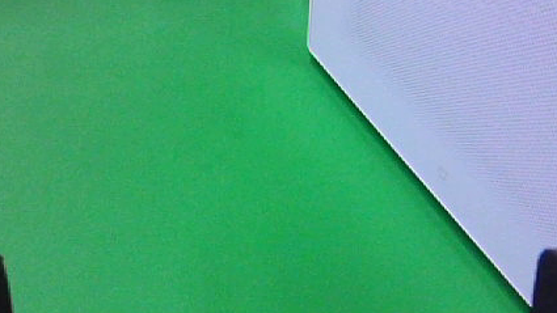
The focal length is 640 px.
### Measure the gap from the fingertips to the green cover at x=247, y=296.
27.7 cm.

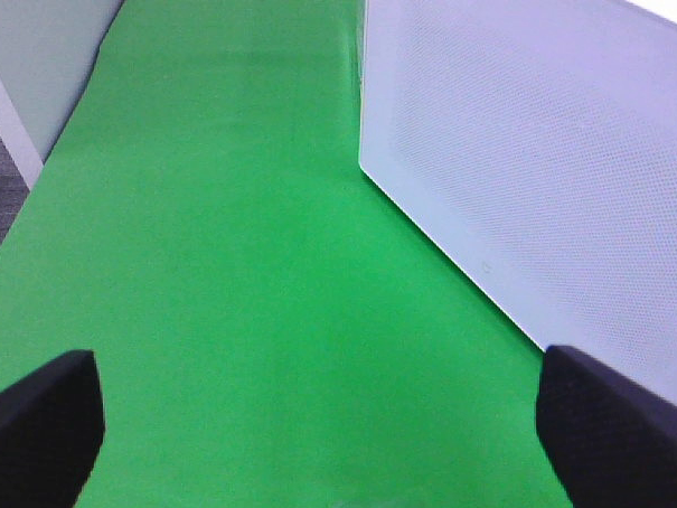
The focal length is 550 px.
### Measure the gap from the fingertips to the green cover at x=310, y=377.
29.5 cm.

